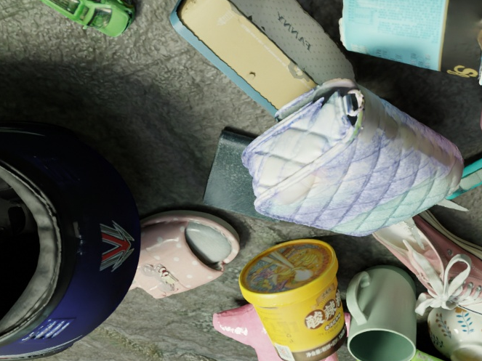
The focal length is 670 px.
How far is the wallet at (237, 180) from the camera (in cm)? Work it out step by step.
Edge pixels: (238, 130), (238, 214)
Physical span ≈ 9.5 cm
Apparent span = 214 - 130 = 84 px
Depth = focal length × physical span / apparent span = 670 × 9.5 / 84 = 75.8 cm
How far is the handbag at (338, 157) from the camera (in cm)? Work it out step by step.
Edge pixels: (241, 157), (463, 158)
Physical span ≈ 19.6 cm
Apparent span = √((463 - 241)² + (158 - 157)²) = 222 px
Depth = focal length × physical span / apparent span = 670 × 19.6 / 222 = 59.2 cm
